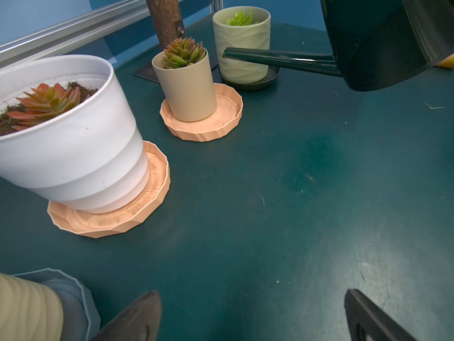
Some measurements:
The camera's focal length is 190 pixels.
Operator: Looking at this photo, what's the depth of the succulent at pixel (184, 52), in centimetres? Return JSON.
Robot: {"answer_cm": 26.8}
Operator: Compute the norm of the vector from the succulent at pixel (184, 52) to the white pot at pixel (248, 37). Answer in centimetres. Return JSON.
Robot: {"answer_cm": 12.1}
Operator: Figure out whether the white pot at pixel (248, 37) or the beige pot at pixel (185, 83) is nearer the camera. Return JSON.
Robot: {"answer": "beige pot"}
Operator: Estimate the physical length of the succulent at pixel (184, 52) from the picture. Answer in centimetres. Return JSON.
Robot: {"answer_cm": 5.6}
